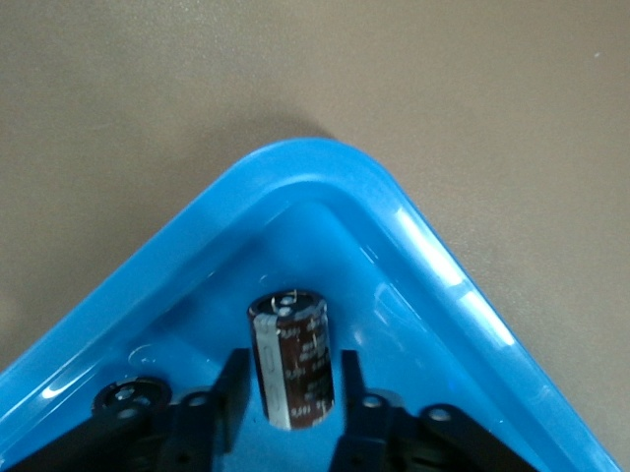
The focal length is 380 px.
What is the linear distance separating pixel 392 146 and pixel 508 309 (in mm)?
89

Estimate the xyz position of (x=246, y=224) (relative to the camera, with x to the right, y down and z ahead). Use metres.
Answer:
(-0.025, -0.005, 0.134)

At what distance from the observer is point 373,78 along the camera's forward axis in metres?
0.14

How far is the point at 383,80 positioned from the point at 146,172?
97mm

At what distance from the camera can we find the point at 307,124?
0.14m

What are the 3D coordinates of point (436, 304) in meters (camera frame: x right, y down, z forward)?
(0.044, 0.024, 0.140)

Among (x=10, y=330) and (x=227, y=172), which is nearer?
(x=227, y=172)

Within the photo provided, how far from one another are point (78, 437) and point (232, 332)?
7.0 cm

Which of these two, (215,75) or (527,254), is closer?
(215,75)

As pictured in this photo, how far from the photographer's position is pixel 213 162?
0.15 meters

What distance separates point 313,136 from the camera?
0.479 ft

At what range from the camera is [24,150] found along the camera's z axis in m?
0.14

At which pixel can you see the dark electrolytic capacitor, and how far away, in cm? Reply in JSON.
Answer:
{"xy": [292, 359], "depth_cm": 13.9}

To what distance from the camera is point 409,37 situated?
13.9cm

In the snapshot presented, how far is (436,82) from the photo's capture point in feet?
0.47

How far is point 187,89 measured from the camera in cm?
14.0

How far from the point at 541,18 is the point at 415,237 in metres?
0.10
